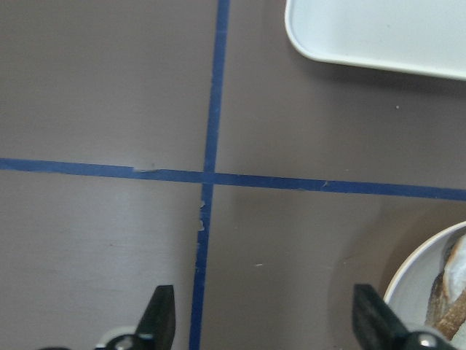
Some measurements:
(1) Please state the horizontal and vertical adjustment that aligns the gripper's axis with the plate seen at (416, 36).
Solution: Right by 135mm and up by 158mm
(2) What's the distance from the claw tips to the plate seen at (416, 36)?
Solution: About 248mm
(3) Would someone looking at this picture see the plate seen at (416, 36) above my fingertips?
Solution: Yes
